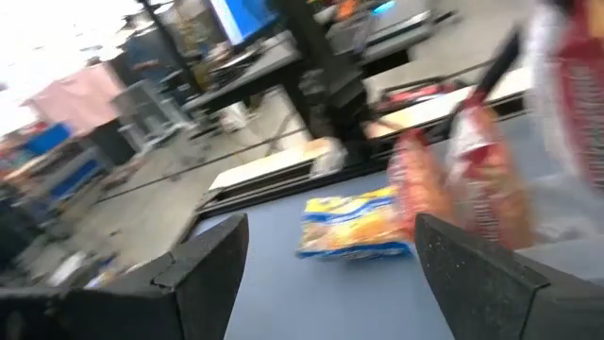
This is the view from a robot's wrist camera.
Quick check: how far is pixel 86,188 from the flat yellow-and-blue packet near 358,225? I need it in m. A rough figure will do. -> 5.4 metres.
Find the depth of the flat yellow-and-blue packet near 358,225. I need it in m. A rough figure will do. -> 0.4 metres.
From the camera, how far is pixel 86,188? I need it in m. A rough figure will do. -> 4.6 metres.
